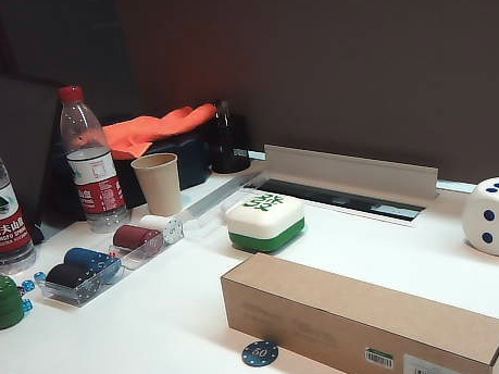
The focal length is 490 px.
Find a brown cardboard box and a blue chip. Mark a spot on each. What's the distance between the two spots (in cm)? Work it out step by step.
Brown cardboard box: pixel (438, 353), depth ≈ 41.2 cm
Blue chip: pixel (259, 353), depth ≈ 52.0 cm
Difference in the image plane ≈ 16.2 cm
Depth difference = 52.0 - 41.2 = 10.8 cm
Distance = √(difference in the image plane² + depth difference²) = √(16.2² + 10.8²) = 19.5 cm
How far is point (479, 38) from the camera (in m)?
0.70
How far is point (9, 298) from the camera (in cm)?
59.1
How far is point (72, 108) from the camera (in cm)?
73.2
